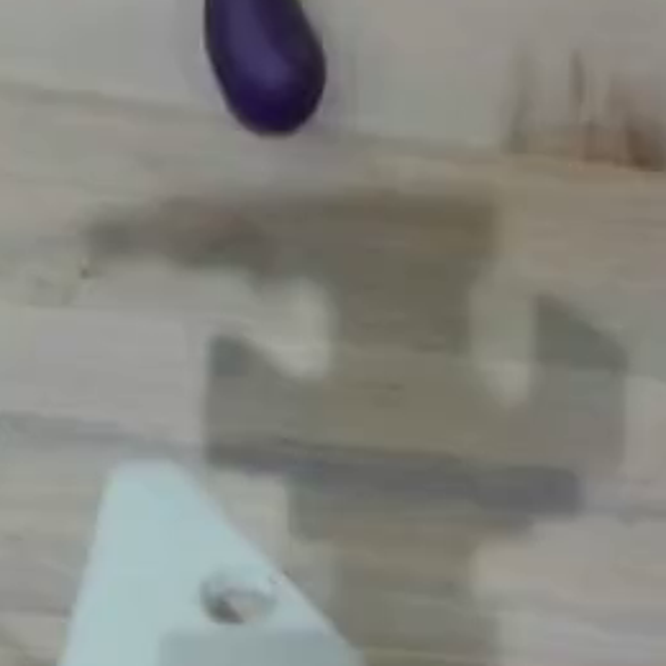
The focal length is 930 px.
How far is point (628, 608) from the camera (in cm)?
43.7
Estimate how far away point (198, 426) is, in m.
0.419
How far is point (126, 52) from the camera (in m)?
0.414
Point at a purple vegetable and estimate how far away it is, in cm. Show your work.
Location: (265, 44)
Opposite edges: (205, 43), (303, 15)
Size in the image = sqrt((303 - 205)**2 + (43 - 15)**2) = 102 px
Real size ~ 4.2 cm
Depth = focal length * real size / size in the image = 930 * 4.2 / 102 = 38.3 cm
